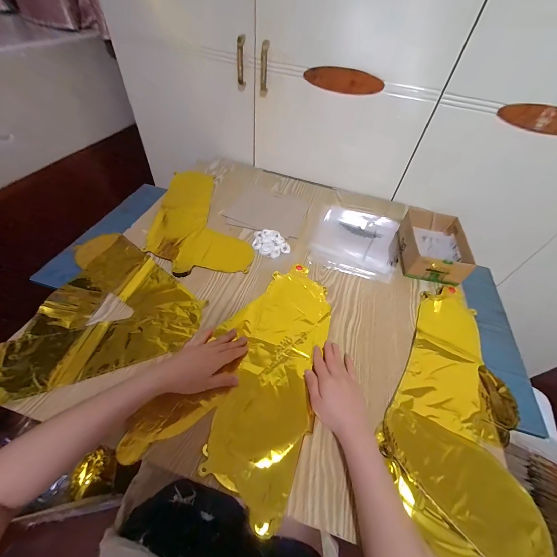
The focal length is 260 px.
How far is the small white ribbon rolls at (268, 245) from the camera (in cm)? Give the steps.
Endpoints: (251, 244), (289, 244)
Actual size: about 8.8 cm
Size in the image = 289 - 251 = 38 px
Depth = focal length * actual size / size in the image = 260 * 8.8 / 38 = 60.2 cm
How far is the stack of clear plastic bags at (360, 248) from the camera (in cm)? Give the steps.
Endpoints: (313, 233), (395, 252)
Actual size: about 21.4 cm
Size in the image = sqrt((395 - 313)^2 + (252 - 233)^2) = 84 px
Depth = focal length * actual size / size in the image = 260 * 21.4 / 84 = 66.2 cm
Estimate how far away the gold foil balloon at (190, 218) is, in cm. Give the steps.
Endpoints: (144, 249), (253, 249)
Actual size: about 27.2 cm
Size in the image = 253 - 144 = 109 px
Depth = focal length * actual size / size in the image = 260 * 27.2 / 109 = 64.9 cm
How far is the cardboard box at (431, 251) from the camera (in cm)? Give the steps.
Endpoints: (434, 212), (434, 282)
Actual size: about 16.7 cm
Size in the image = 282 - 212 = 70 px
Depth = focal length * actual size / size in the image = 260 * 16.7 / 70 = 62.0 cm
